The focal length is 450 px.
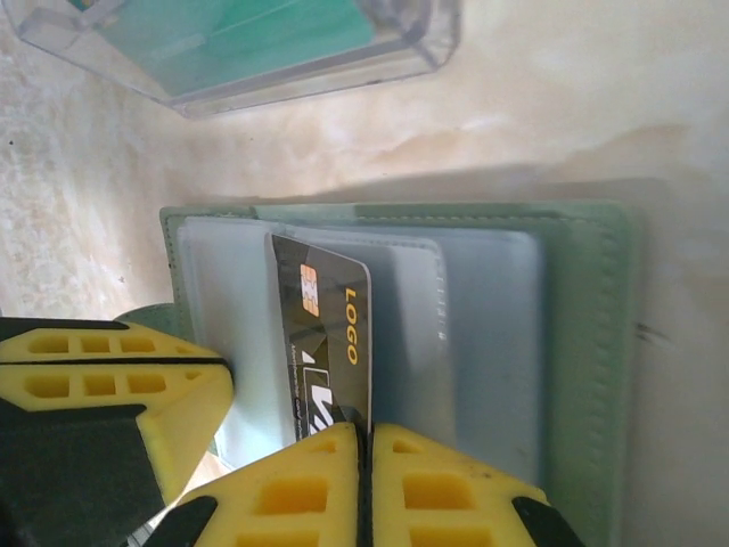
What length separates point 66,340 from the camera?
0.137 meters

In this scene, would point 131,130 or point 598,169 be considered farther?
point 131,130

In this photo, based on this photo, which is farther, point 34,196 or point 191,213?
point 34,196

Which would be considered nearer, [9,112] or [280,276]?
[280,276]

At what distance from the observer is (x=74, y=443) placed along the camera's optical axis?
0.106 metres

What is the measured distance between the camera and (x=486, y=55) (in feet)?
0.262

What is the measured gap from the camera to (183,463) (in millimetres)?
130

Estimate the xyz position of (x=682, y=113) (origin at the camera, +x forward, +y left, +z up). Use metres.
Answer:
(0.063, -0.045, 0.023)

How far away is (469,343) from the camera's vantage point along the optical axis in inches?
3.17

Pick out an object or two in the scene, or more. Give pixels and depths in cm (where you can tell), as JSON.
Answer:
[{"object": "clear case", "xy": [444, 39]}, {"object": "holder", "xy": [581, 343], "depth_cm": 7.9}]

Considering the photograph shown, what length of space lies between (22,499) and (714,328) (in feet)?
0.472

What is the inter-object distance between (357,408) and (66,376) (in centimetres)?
8.6

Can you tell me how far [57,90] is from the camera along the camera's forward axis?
0.790 ft

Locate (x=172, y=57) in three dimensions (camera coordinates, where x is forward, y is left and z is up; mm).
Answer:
(117, 51, 58)

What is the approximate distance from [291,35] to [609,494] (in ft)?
0.357

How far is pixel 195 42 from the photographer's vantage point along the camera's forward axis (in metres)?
0.107

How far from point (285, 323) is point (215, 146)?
6.8cm

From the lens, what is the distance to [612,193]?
71 mm
